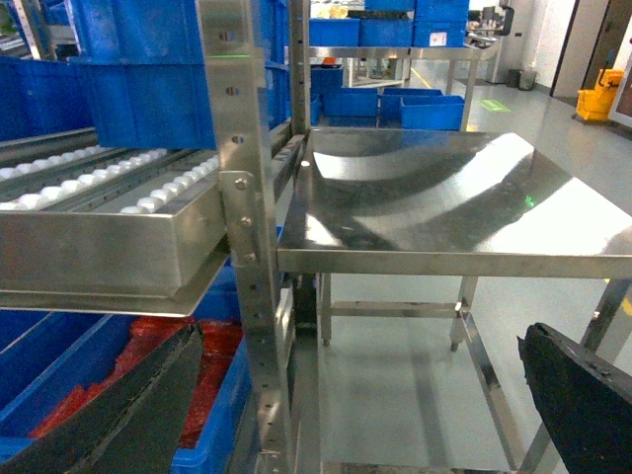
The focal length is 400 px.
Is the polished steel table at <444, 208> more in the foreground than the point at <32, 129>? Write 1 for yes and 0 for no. 1
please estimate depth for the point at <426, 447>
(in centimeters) Close to 111.0 cm.
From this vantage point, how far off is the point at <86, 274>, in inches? About 13.6 in from the camera.
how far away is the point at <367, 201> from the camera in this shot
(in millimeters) Its depth is about 684 mm.
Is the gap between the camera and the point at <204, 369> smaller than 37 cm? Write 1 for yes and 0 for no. 0
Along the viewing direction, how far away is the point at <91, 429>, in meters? The depth is 0.065 m.
